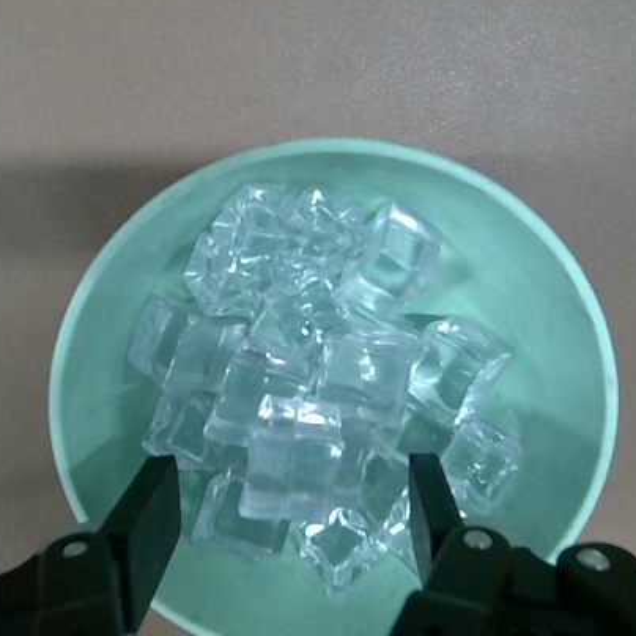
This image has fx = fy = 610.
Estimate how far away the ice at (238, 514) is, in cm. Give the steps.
Actual size ≈ 2.6 cm
Edges: (203, 502), (286, 531)
Size in the image = √((286 − 203)² + (531 − 502)²) = 88 px
Distance = focal length × actual size / size in the image = 610 × 2.6 / 88 = 18.0 cm
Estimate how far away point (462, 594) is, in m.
0.10
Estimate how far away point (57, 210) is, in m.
0.19
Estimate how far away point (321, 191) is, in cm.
15.9
